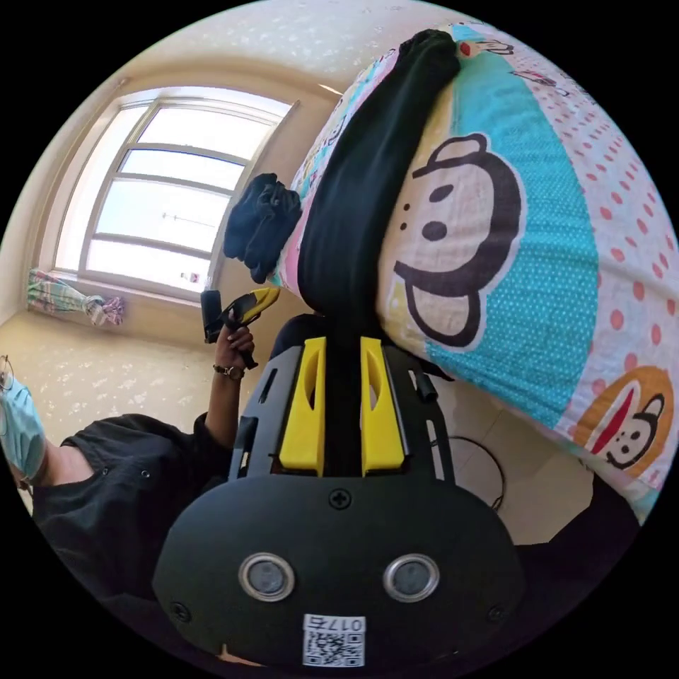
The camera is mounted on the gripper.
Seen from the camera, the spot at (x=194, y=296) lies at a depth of 125.3 cm.
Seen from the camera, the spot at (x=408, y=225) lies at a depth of 14.6 cm.
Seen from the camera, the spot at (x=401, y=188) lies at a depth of 15.6 cm.
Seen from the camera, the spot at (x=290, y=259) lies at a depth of 46.1 cm.
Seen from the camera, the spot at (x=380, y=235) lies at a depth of 17.7 cm.
